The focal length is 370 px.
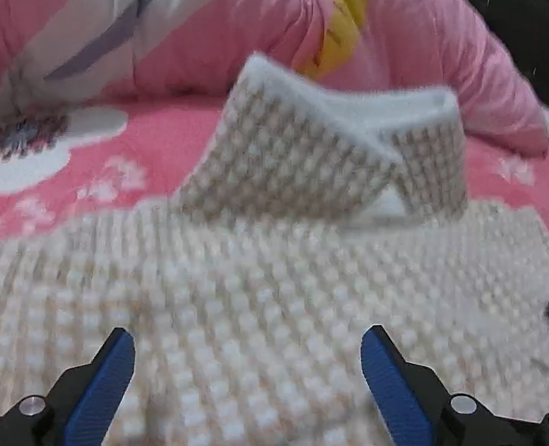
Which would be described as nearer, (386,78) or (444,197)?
(444,197)

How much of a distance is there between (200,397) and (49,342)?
6.7 centimetres

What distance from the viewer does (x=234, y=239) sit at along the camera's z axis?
0.235m

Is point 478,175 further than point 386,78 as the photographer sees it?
No

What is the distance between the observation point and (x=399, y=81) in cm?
49.6

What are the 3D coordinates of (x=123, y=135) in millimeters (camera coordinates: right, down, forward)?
(-155, -92, 352)

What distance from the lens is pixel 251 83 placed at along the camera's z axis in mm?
219

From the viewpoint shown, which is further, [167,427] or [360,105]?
[360,105]

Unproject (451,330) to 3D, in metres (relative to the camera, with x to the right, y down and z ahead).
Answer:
(0.090, 0.053, 0.166)

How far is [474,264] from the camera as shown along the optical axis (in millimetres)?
221

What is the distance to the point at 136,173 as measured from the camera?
0.301m

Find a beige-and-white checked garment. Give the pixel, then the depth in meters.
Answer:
[246, 289], 0.172 meters

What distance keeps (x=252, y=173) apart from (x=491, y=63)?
19.54 inches

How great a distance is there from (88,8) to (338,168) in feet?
1.006

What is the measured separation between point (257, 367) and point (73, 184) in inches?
9.11

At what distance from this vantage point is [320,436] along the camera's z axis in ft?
0.399

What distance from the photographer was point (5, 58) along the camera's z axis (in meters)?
0.298

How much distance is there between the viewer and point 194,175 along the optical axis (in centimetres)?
23.7

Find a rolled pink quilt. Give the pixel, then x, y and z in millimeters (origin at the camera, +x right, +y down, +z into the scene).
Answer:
(157, 8), at (-125, -239, 342)
